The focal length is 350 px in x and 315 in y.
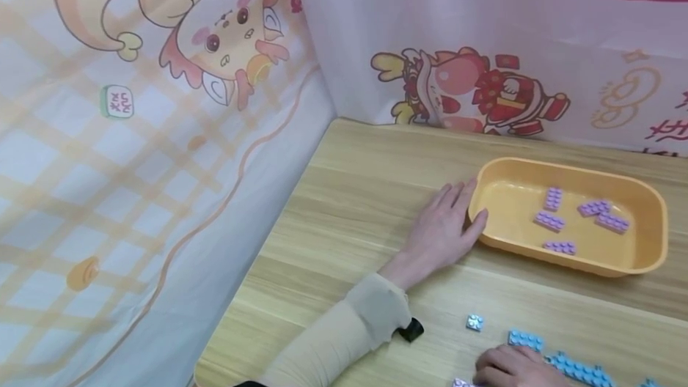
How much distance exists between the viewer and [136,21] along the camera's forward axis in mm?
371

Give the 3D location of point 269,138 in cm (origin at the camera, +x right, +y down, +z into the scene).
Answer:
(-13.7, -11.2, 64.8)

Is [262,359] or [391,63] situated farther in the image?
[391,63]

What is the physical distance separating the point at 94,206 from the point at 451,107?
22.72 inches

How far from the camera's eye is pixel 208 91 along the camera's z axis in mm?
488

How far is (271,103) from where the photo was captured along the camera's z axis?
24.07 inches

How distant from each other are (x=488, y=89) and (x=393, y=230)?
1.049 ft

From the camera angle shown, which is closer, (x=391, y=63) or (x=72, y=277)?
(x=72, y=277)

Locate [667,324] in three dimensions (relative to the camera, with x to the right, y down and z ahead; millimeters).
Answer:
(416, 186, 454)

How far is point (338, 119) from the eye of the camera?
0.802m

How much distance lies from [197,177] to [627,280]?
0.637 meters

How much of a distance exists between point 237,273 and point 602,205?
65.8 cm

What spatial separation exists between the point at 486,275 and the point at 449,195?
0.144m

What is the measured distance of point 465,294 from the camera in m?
0.523

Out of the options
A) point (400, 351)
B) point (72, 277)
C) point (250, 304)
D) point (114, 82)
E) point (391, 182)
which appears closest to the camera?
point (114, 82)

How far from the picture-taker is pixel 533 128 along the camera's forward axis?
0.651 m

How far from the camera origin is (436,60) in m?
0.556

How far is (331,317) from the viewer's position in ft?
1.448

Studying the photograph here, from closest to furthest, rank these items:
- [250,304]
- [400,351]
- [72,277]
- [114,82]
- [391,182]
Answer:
[114,82] < [72,277] < [400,351] < [250,304] < [391,182]

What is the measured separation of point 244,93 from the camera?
1.779ft

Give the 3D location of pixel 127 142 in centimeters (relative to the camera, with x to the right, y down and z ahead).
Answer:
(-25.4, -6.6, 41.5)

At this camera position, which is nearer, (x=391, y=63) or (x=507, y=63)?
(x=507, y=63)

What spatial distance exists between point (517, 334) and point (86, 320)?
22.17 inches
